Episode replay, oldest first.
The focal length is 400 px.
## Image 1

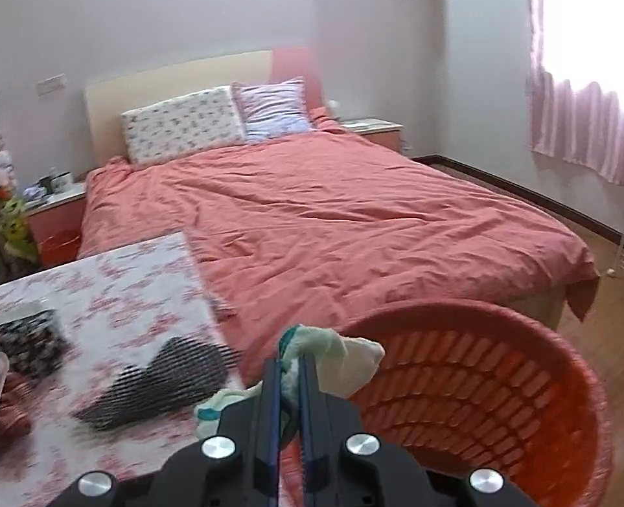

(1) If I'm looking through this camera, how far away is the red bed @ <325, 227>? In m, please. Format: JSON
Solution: {"answer_m": 1.17}
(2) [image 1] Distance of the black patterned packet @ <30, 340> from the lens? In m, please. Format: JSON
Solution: {"answer_m": 0.29}
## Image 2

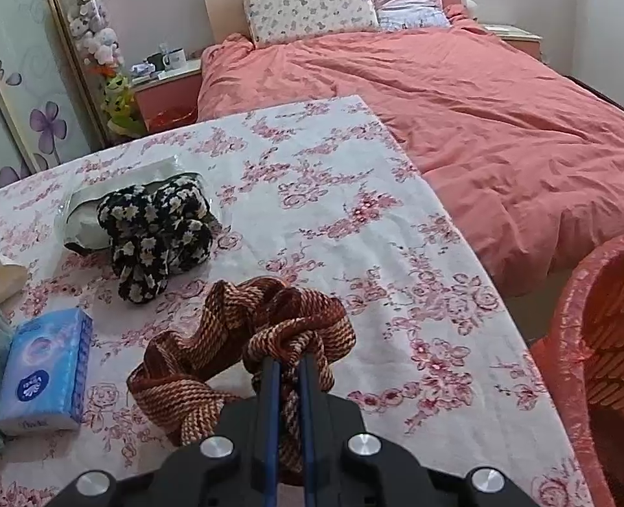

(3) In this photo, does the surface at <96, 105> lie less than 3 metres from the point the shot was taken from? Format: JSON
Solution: {"answer": true}
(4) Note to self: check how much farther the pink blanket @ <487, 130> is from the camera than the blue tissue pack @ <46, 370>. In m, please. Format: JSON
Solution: {"answer_m": 0.74}
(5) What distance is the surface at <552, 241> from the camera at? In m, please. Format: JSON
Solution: {"answer_m": 0.60}
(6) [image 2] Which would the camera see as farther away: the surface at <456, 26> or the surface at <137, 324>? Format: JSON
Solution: {"answer": "surface at <456, 26>"}
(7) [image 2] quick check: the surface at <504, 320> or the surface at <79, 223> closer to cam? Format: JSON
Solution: {"answer": "surface at <504, 320>"}
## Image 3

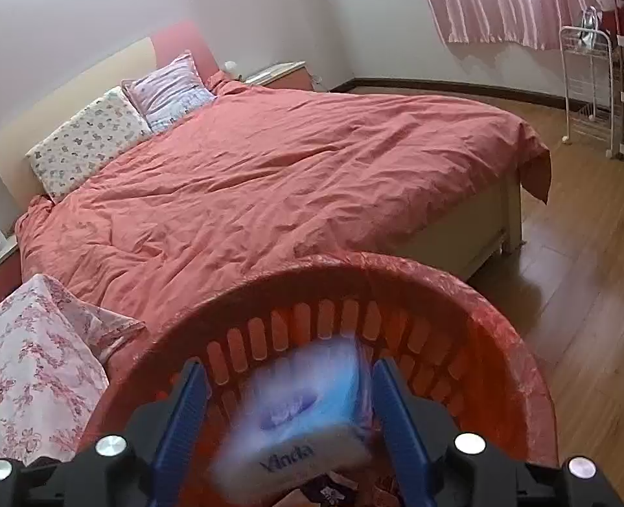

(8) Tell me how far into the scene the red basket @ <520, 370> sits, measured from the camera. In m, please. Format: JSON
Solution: {"answer_m": 0.17}
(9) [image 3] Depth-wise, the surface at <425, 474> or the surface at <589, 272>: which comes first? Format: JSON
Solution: {"answer": "surface at <425, 474>"}
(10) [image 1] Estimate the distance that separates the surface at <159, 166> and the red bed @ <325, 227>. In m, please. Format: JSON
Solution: {"answer_m": 1.25}
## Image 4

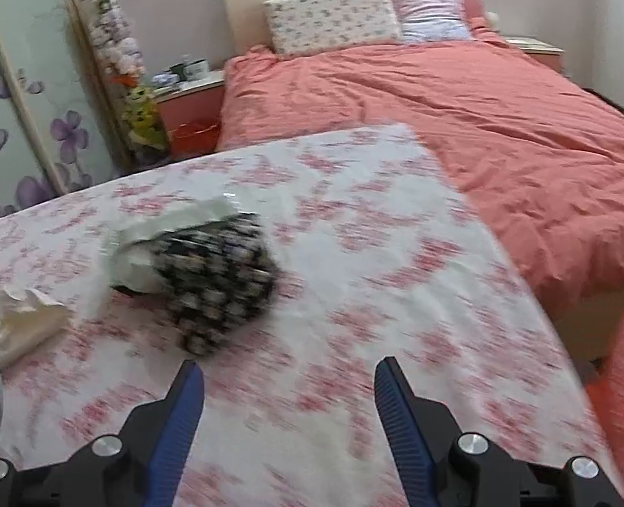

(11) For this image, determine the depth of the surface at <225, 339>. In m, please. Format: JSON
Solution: {"answer_m": 0.22}
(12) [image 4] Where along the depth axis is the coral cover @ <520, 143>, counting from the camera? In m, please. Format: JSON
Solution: {"answer_m": 0.92}
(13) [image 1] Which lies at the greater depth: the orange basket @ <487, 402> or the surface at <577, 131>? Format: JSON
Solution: {"answer": "surface at <577, 131>"}
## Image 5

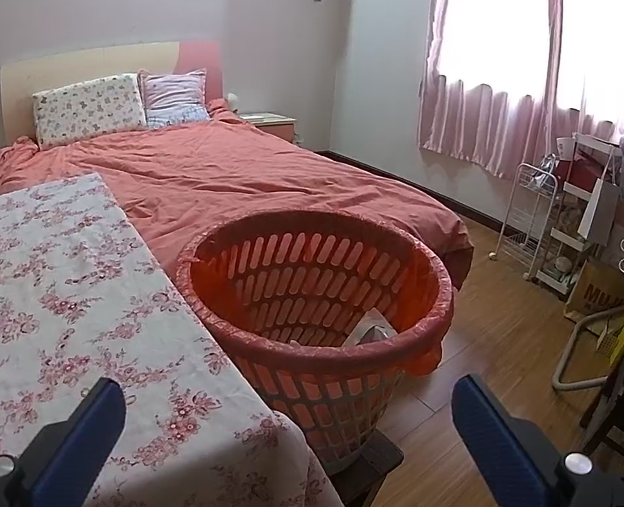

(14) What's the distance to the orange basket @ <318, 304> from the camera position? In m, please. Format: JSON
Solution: {"answer_m": 0.56}
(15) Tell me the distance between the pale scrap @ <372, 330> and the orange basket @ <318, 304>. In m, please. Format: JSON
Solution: {"answer_m": 0.13}
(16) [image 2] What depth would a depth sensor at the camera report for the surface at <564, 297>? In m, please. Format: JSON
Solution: {"answer_m": 0.20}
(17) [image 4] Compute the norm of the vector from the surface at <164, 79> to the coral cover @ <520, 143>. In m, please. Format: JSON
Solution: {"answer_m": 1.78}
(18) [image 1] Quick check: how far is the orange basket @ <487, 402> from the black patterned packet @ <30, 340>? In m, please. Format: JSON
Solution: {"answer_m": 0.47}
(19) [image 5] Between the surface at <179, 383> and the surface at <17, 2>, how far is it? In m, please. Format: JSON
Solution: {"answer_m": 2.68}
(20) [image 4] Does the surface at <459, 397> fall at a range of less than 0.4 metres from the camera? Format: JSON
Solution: {"answer": true}
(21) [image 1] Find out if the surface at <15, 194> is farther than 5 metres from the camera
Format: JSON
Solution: {"answer": false}
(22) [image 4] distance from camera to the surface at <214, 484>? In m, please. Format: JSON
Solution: {"answer_m": 0.16}
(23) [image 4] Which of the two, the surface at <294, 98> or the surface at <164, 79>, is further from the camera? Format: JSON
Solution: {"answer": "surface at <164, 79>"}
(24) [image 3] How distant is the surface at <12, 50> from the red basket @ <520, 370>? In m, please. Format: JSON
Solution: {"answer_m": 2.66}
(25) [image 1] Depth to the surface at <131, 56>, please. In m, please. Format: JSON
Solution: {"answer_m": 2.05}
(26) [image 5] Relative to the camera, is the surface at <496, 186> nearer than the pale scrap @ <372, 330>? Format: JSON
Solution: {"answer": false}
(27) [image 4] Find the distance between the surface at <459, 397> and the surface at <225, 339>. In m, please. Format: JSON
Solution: {"answer_m": 0.13}
